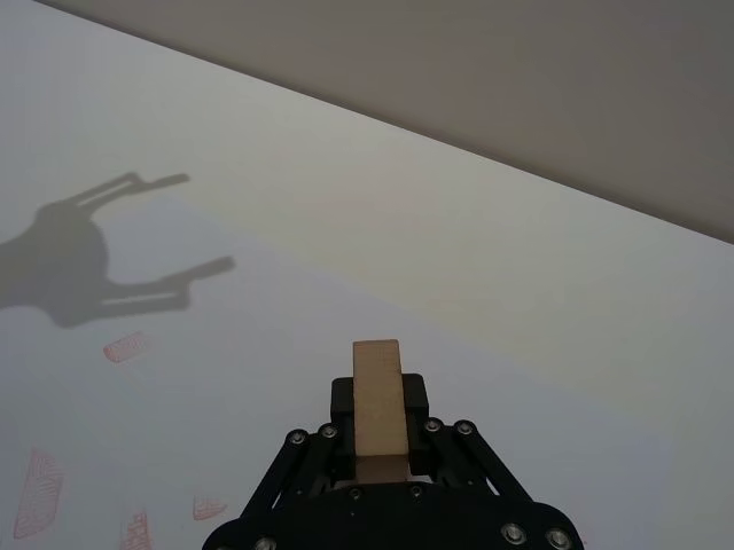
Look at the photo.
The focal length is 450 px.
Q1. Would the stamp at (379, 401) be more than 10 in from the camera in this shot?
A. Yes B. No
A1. B. No

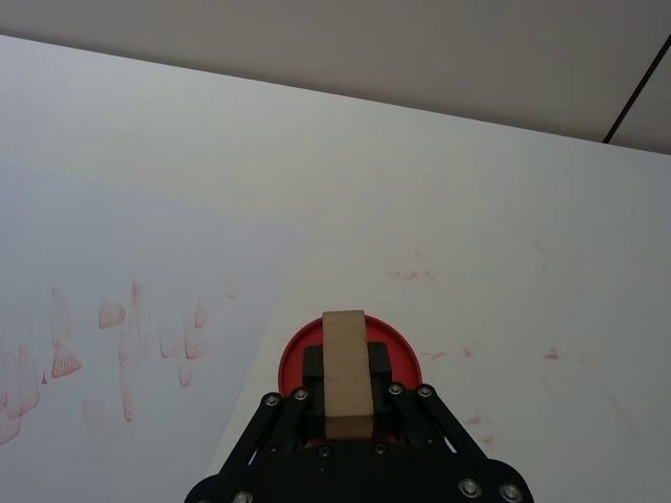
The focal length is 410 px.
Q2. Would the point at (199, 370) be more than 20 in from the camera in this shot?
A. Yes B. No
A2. B. No

